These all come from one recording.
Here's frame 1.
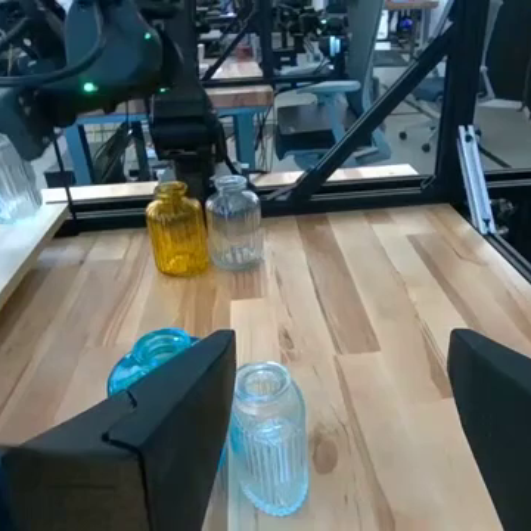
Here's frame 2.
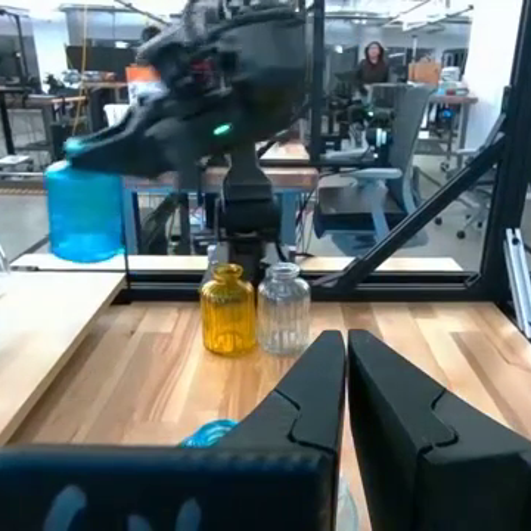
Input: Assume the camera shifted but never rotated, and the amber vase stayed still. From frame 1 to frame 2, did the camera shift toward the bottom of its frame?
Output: no
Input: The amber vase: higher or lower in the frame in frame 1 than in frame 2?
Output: higher
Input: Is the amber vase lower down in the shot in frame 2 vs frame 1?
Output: yes
